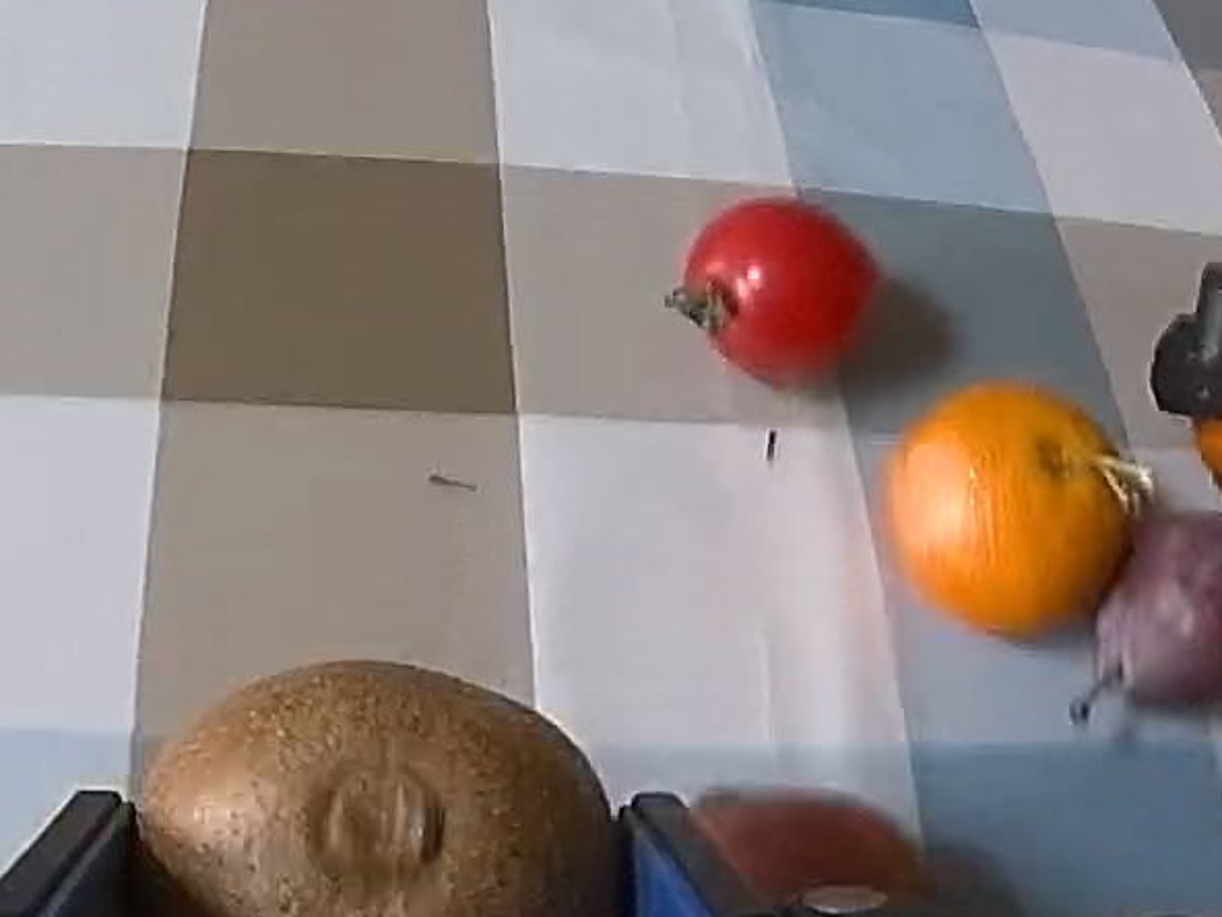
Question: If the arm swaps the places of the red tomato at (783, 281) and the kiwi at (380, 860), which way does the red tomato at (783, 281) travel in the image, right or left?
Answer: left

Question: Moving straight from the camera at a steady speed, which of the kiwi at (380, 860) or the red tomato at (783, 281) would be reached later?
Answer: the red tomato

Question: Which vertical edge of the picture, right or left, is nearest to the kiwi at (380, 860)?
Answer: left

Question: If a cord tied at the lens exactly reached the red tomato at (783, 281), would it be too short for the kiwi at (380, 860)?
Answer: no

